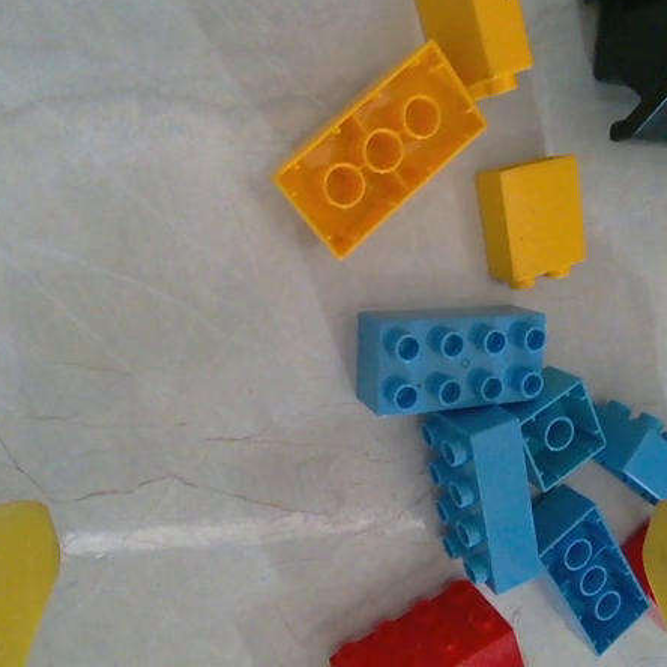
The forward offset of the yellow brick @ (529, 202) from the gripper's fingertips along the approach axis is 13 cm.
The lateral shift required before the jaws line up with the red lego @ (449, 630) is 4 cm to the right.
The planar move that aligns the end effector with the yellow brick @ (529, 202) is 6 cm to the right and 2 cm up.
